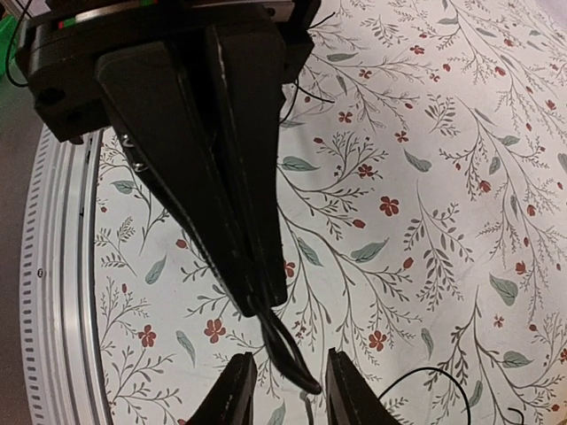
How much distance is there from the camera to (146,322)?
226 millimetres

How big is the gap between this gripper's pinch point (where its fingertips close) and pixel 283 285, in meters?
0.033

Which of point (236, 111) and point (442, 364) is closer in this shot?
point (236, 111)

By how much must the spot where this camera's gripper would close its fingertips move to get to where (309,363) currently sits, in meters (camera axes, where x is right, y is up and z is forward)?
(0.017, -0.059, 0.106)

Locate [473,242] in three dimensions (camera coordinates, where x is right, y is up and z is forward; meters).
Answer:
(0.152, -0.025, 0.210)

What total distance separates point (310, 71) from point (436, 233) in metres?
0.201

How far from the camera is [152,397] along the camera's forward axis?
0.664 feet

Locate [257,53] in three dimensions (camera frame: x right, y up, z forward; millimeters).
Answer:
(-7, 41, 72)

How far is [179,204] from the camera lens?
72 millimetres

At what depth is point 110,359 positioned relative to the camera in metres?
0.217

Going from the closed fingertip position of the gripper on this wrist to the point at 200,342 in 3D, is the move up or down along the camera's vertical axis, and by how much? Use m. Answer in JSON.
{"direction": "down", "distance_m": 0.051}

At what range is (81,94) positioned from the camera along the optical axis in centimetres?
6.7

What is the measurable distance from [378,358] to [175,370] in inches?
6.21

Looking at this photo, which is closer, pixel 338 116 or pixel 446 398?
pixel 446 398

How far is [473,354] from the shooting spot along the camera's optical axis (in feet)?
0.595

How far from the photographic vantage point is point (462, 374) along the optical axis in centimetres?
17.8

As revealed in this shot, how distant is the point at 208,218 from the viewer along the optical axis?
0.073 m

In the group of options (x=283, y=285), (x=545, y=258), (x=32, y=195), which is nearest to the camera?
(x=283, y=285)

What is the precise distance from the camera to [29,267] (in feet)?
0.856

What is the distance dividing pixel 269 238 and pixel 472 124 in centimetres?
26.5

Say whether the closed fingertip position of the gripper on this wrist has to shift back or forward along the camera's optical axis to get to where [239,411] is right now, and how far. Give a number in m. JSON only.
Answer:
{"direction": "back", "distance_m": 0.017}

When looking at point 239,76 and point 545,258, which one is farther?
point 545,258

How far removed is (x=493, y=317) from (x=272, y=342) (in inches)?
7.95

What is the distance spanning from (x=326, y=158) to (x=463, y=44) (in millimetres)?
241

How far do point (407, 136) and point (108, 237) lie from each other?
0.296 metres

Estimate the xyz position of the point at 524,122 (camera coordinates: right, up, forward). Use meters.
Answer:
(0.251, 0.092, 0.238)

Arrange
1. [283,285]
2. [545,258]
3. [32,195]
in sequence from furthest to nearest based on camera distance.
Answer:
[32,195]
[545,258]
[283,285]
